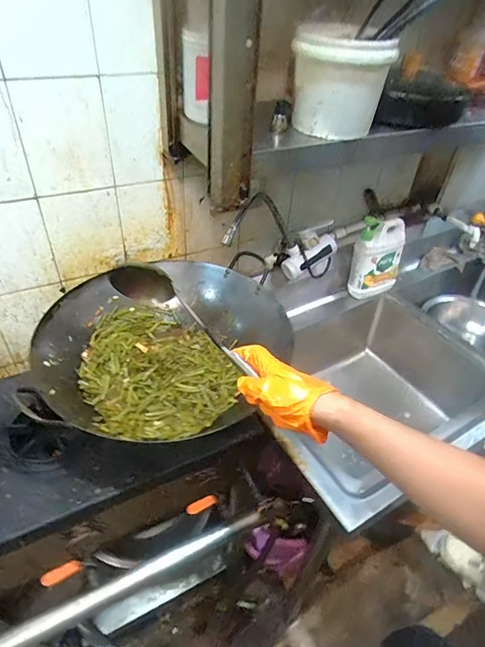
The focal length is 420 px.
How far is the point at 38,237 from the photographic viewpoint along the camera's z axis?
2.935 ft

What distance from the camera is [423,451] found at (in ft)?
1.439

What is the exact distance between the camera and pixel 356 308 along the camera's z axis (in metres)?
1.381

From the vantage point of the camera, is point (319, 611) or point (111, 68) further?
point (319, 611)

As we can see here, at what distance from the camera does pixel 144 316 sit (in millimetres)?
1022

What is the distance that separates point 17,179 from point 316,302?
0.904 metres

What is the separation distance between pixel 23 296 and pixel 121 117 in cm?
46.1

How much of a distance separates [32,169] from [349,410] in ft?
2.407

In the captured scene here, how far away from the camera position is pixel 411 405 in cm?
132.3

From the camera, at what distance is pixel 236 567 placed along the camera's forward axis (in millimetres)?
1434

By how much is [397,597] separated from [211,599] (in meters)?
0.646

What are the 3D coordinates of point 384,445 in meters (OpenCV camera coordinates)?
(0.152, 0.130, 0.446)

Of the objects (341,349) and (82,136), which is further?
(341,349)

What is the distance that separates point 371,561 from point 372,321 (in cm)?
84.6

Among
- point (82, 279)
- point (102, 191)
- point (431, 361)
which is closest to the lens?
point (102, 191)

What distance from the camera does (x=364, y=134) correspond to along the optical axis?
2.680 feet

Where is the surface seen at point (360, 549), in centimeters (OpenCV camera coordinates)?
(41.5, 79.3, 146.8)

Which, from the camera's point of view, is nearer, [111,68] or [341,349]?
[111,68]

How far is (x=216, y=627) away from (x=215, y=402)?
987 mm

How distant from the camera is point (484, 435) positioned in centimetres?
95.6

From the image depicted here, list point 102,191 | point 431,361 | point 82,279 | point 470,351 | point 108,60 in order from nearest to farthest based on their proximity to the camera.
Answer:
point 108,60, point 102,191, point 82,279, point 470,351, point 431,361

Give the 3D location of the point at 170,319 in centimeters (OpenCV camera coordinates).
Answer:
(-18.1, -1.0, 105.0)

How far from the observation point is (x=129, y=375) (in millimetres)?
854
